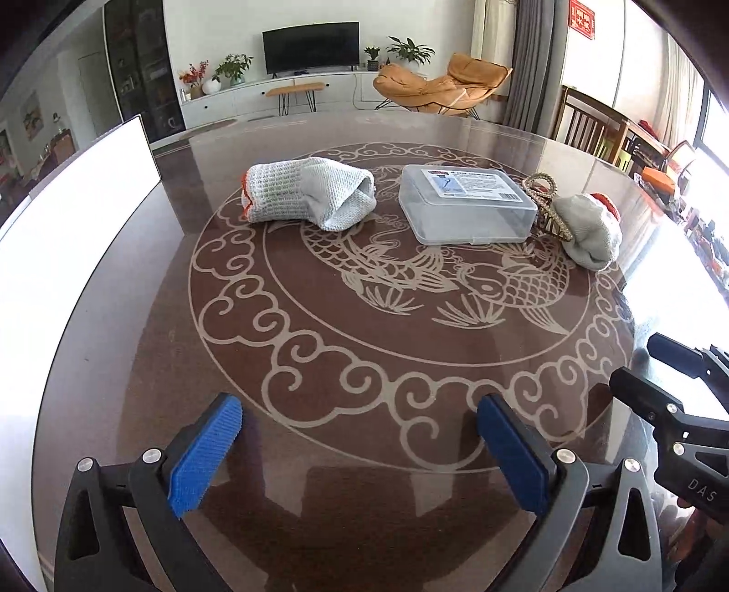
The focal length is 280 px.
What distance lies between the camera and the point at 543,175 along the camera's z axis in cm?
18.8

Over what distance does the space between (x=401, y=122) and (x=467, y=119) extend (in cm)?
15.9

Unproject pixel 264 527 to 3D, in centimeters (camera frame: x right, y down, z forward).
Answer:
(-3.7, 8.4, 8.5)

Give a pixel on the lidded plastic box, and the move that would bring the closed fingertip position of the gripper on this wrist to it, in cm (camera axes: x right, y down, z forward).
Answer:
[465,205], offset (6.5, -10.0, 1.9)

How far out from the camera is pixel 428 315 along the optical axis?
5.66 inches

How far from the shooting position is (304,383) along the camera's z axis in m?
0.12

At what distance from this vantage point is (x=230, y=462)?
0.10m

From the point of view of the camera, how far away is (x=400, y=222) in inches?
7.53

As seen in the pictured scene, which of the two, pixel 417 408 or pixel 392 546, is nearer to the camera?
pixel 392 546

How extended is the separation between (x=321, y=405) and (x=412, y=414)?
3.9cm

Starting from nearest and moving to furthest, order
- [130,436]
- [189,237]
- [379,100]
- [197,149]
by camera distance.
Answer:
[130,436]
[189,237]
[197,149]
[379,100]

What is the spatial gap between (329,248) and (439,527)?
16.3 centimetres

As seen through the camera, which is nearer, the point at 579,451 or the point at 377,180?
the point at 579,451

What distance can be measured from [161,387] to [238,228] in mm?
128

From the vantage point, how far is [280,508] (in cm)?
9.0

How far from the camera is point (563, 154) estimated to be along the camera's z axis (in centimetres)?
35.6

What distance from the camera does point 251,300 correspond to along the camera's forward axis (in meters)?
0.15

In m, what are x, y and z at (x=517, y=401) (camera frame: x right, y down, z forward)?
(0.077, 0.041, 0.114)
